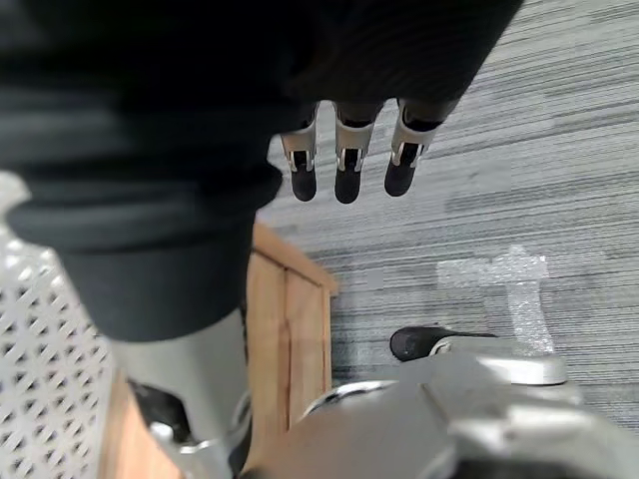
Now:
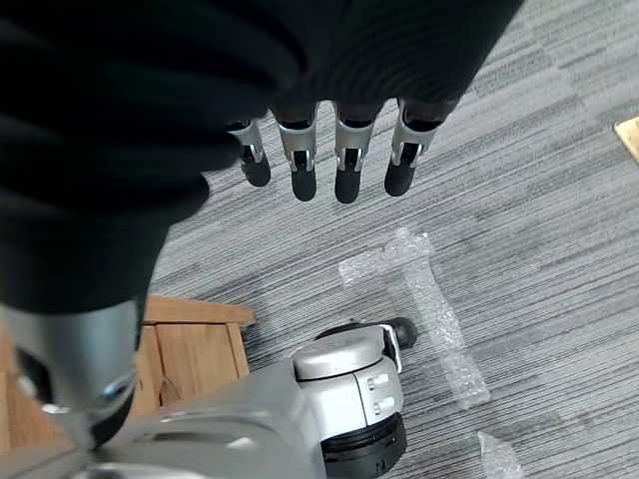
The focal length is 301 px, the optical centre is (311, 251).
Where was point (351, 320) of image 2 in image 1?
[436, 323]
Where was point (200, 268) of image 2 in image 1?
[297, 231]
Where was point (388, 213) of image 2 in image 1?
[506, 225]
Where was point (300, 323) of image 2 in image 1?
[381, 309]
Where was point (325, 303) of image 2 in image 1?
[413, 298]
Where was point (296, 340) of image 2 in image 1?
[374, 324]
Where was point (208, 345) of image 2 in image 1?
[310, 301]
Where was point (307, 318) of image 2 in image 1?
[390, 306]
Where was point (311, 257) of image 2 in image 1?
[409, 249]
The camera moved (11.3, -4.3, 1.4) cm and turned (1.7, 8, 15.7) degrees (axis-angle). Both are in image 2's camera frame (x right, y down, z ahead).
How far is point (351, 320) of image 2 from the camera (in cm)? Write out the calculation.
In image 1: (436, 323)
Lens distortion: small
Without the rotation = (436, 323) rotated by (-1.7, -8, -15.7) degrees = (405, 299)
Disparity in x = 405 - 351 = 54 px
Pixels from centre = 405 - 311 = 94 px
Depth = (focal length · move right - pixels from centre · move ahead) / disparity = (301 · 11.3 - 94 · 1.4) / 54 = (3401.3 - 131.6) / 54 = 3269.7 / 54 = 60.5 cm
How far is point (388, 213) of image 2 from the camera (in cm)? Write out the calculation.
In image 1: (506, 225)
Lens distortion: small
Without the rotation = (506, 225) rotated by (-1.7, -8, -15.7) degrees = (439, 193)
Disparity in x = 439 - 388 = 51 px
Pixels from centre = 439 - 311 = 128 px
Depth = (focal length · move right - pixels from centre · move ahead) / disparity = (301 · 11.3 - 128 · 1.4) / 51 = (3401.3 - 179.2) / 51 = 3222.1 / 51 = 63.2 cm
